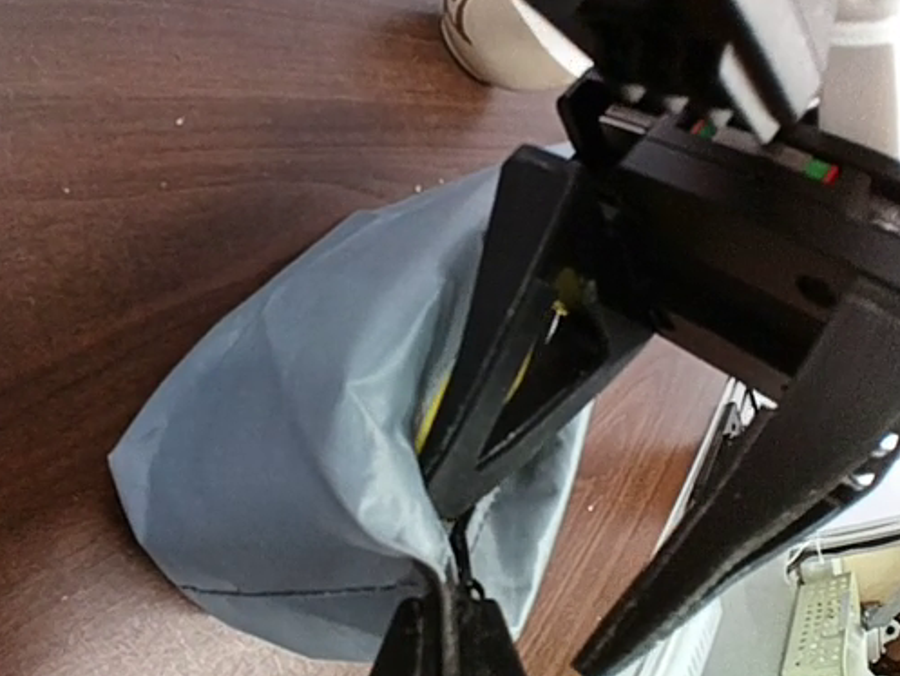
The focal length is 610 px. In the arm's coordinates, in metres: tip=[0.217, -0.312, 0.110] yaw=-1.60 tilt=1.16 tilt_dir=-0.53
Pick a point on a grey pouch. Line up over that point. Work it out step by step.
Grey pouch: pixel (267, 473)
Spot straight below the gripper: (327, 623)
Error right in the picture: about -0.021 m
Error up in the picture: about 0.027 m
Picture right, in the arm's axes = (cos(yaw), sin(yaw)) = (cos(-1.60), sin(-1.60)) = (-0.029, -1.000)
Picture up, in the arm's axes = (-sin(yaw), cos(yaw)) = (1.000, -0.029)
Move = error right * picture right + error up * picture up = -0.021 * (-0.029, -1.000) + 0.027 * (1.000, -0.029) = (0.028, 0.020) m
Target = tip + move = (0.217, -0.312) + (0.028, 0.020) = (0.245, -0.292) m
Distance to move = sqrt(0.028^2 + 0.020^2) = 0.034 m
Lined up before moving (within 0.02 m)? 0.034 >= 0.02, so no
